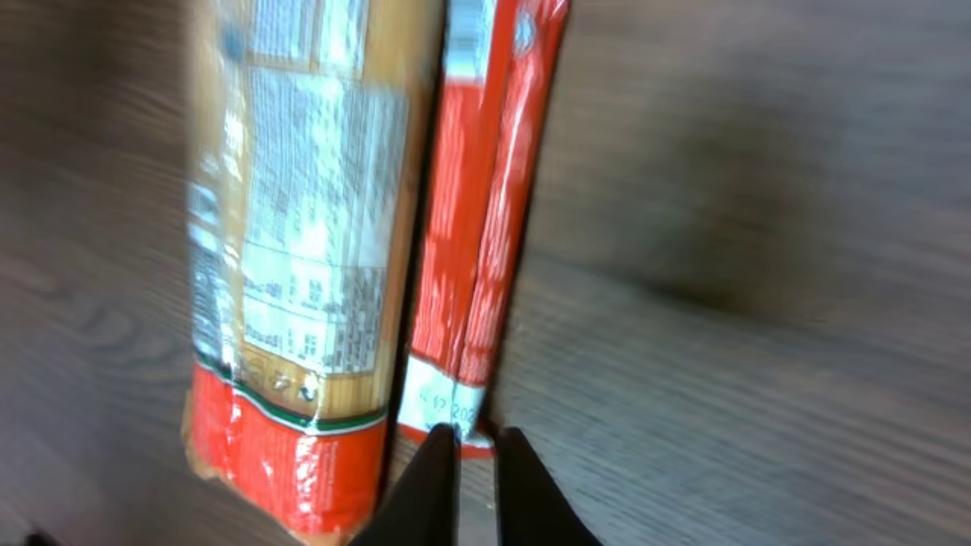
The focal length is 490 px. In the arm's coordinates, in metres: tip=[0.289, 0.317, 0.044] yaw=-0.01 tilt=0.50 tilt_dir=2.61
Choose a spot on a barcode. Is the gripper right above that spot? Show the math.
Barcode: at (460, 59)
Spot straight below the gripper: (560, 362)
Gap right in the image ≈ -0.024 m
Gap up in the image ≈ 0.082 m
Image right, in the arm's axes = (cos(yaw), sin(yaw)) = (cos(-0.01), sin(-0.01)) = (1.000, -0.010)
Image up, in the arm's axes = (-sin(yaw), cos(yaw)) = (0.010, 1.000)
Move = gap right * image right + gap up * image up = -0.024 * (1.000, -0.010) + 0.082 * (0.010, 1.000) = (-0.023, 0.082) m
New position = tip + move = (0.289, 0.317) + (-0.023, 0.082) = (0.266, 0.399) m
Length of the move = sqrt((-0.023)^2 + 0.082^2) = 0.085 m
Lined up (within 0.02 m)? 0.085 >= 0.02, so no
